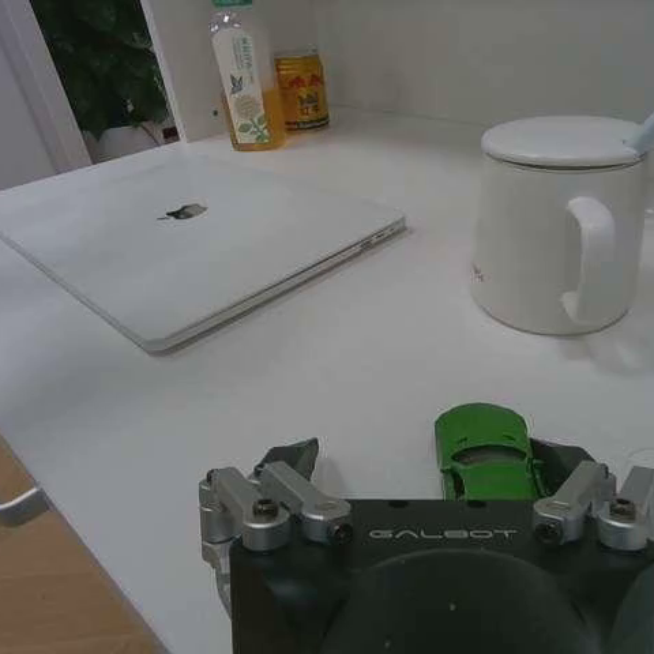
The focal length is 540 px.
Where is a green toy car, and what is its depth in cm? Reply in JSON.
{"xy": [488, 462], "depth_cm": 19.0}
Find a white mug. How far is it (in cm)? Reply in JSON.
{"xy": [563, 184], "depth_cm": 24.1}
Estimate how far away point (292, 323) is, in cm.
31.1
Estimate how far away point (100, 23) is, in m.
2.044
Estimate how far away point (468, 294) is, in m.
0.327
